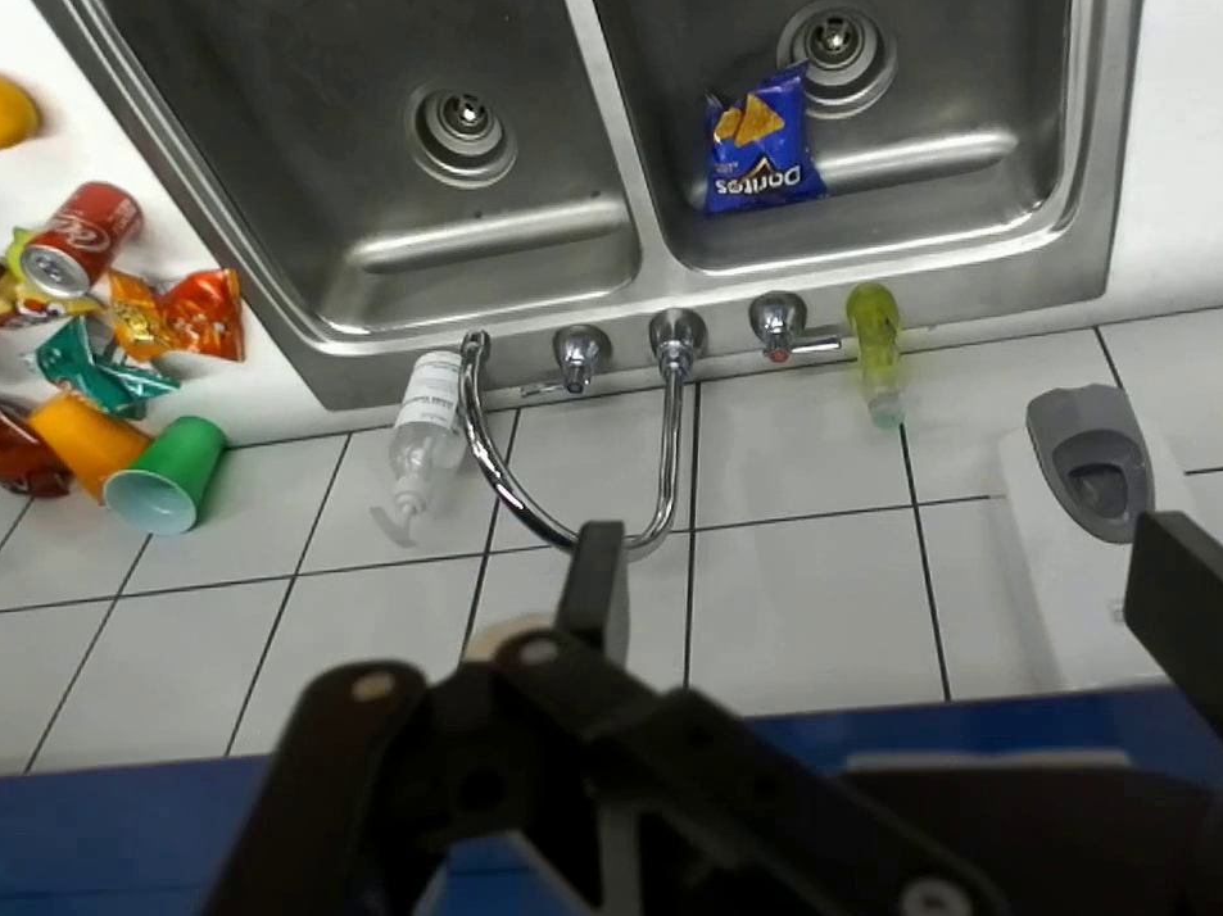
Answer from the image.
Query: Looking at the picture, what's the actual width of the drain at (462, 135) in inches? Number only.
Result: 3.9
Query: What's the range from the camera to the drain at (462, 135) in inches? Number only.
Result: 35.9
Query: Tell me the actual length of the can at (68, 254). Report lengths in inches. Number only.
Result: 4.5
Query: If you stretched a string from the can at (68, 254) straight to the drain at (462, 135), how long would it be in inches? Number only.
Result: 14.0
